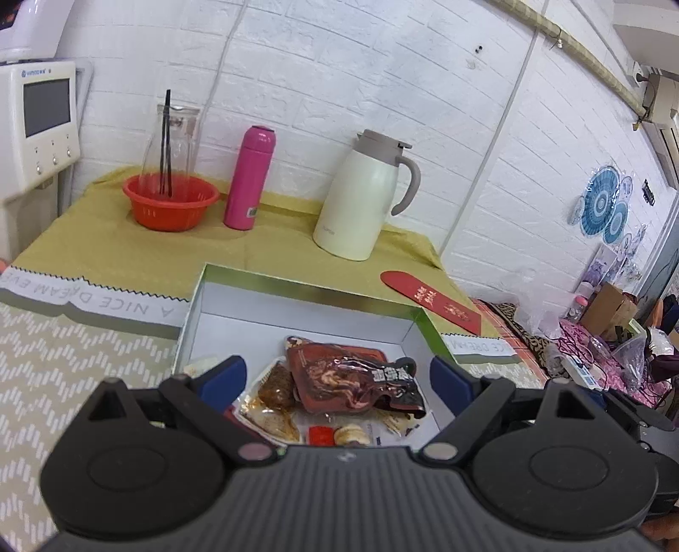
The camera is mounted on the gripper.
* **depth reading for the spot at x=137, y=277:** 35 centimetres
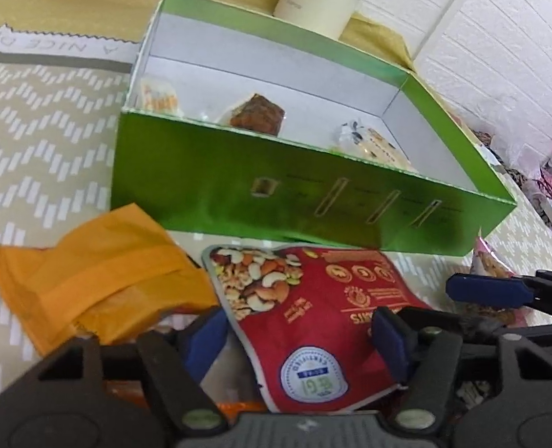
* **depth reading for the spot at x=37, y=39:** 26 centimetres
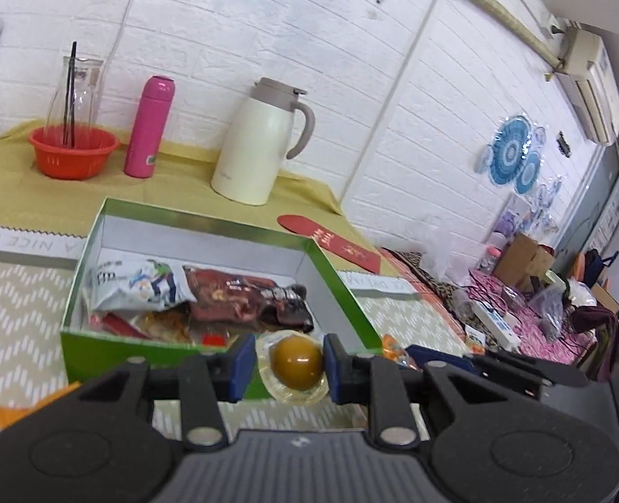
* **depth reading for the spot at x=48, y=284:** 26 centimetres
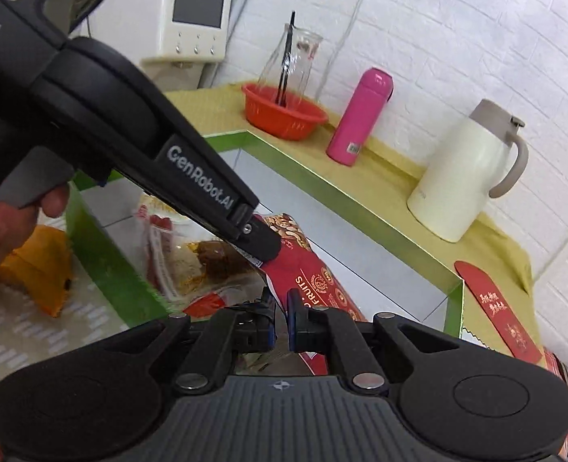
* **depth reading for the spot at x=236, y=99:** 64 centimetres
